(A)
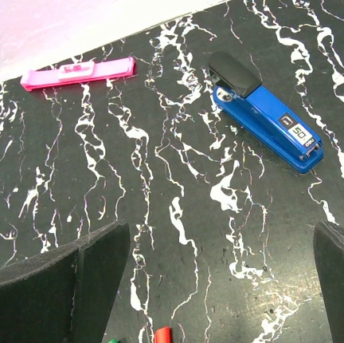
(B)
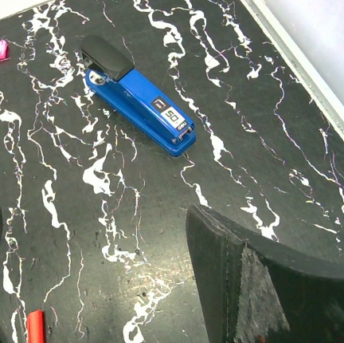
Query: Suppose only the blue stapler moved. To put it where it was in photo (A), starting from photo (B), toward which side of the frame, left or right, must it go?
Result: right
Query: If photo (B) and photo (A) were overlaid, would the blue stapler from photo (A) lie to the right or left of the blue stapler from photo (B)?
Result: right
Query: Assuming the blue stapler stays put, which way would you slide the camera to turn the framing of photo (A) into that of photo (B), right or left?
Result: right
